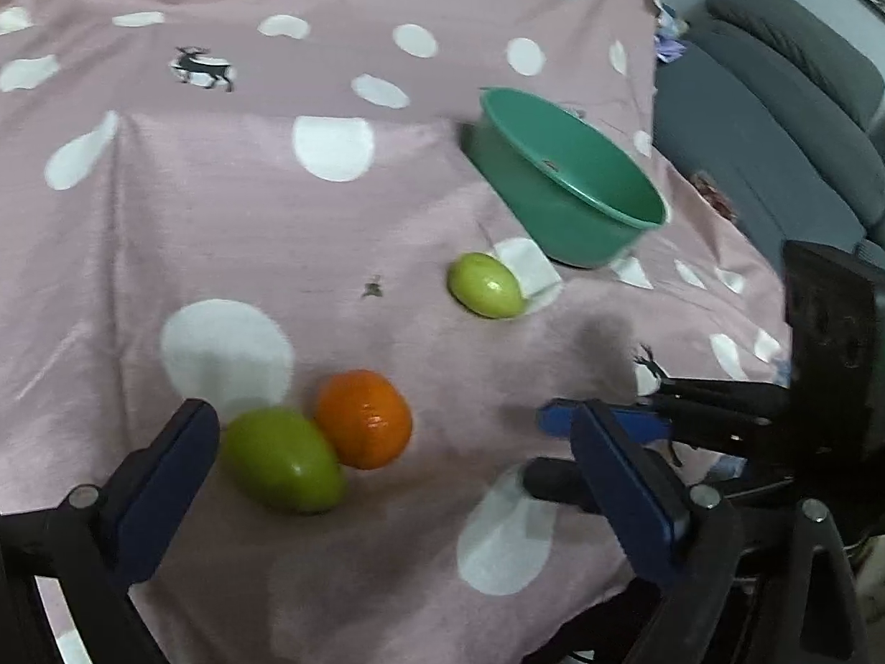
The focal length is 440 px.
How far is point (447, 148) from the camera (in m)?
0.364
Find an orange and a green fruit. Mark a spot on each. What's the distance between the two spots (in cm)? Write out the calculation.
Orange: at (361, 415), depth ≈ 16.7 cm
Green fruit: at (274, 454), depth ≈ 14.4 cm
Difference in the image plane ≈ 3.1 cm
Depth difference = 16.7 − 14.4 = 2.3 cm
Total distance = √(difference in the image plane² + depth difference²) = √(3.1² + 2.3²) = 3.9 cm
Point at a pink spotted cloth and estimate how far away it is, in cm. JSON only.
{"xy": [166, 159], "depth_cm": 25.2}
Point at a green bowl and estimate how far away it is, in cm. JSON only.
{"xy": [585, 200], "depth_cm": 29.7}
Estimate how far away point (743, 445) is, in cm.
14.3
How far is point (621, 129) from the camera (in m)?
0.705
